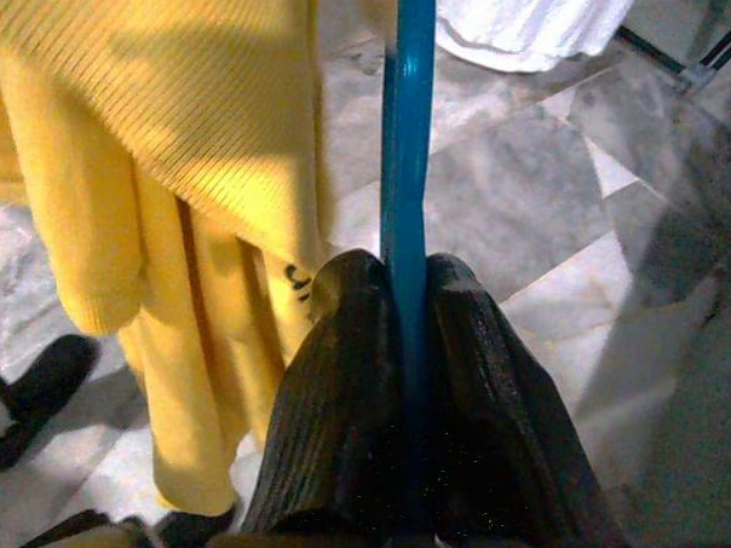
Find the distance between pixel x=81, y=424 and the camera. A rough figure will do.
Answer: 63 centimeters
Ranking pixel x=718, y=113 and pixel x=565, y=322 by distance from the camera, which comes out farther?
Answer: pixel x=718, y=113
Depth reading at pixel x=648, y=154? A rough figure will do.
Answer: 97 centimeters
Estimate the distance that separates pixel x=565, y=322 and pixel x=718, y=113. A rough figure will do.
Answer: 64 centimeters
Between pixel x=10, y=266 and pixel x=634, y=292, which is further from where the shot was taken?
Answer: pixel x=634, y=292
